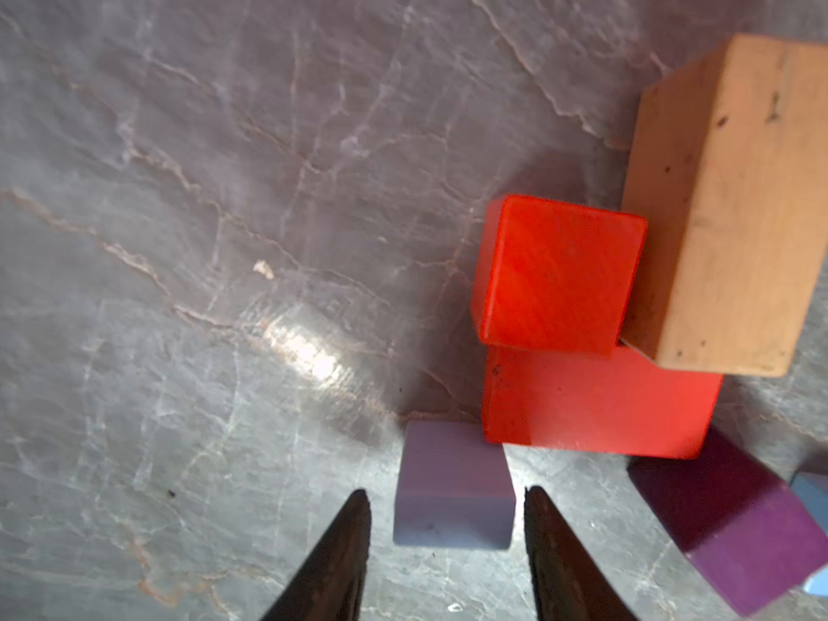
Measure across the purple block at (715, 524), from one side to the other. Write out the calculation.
Actual span: about 2.8 cm
Edges: (682, 551), (776, 476)
Span in pixels = sqrt((776 - 682)^2 + (551 - 476)^2) = 120 px
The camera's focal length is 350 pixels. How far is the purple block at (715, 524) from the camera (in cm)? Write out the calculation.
Depth = focal length * actual span / span in pixels = 350 * 2.8 / 120 = 8.2 cm
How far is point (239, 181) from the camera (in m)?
0.09
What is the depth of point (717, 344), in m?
0.07
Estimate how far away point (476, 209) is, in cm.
9.4
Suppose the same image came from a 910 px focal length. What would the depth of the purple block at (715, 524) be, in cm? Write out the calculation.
Depth = focal length * actual span / span in pixels = 910 * 2.8 / 120 = 21.2 cm
